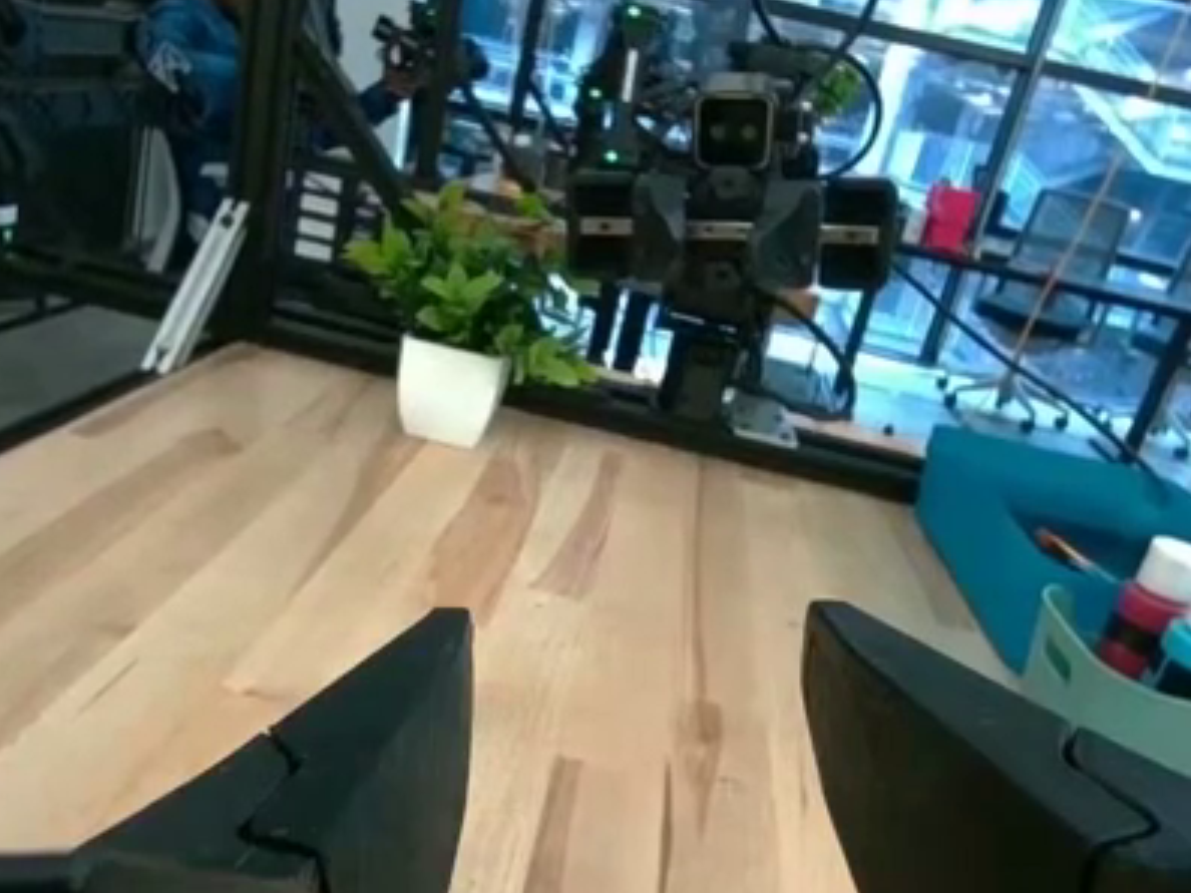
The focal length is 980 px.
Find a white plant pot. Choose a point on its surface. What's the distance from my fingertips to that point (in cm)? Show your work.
Where the fingertips would meet: pixel (662, 663), depth: about 10.9 cm
White plant pot: pixel (455, 380), depth: about 63.9 cm
Ahead = object depth - fingertip depth = 63.9 - 10.9 = 53.0 cm
Right of the fingertips: about -8.3 cm
Down from the fingertips: about -9.4 cm
Distance = sqrt(ahead^2 + right^2 + down^2) = sqrt(53.0^2 + (-8.3)^2 + (-9.4)^2) = 54.5 cm
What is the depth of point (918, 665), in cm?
8.8
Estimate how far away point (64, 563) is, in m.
0.430
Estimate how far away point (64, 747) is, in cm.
32.8
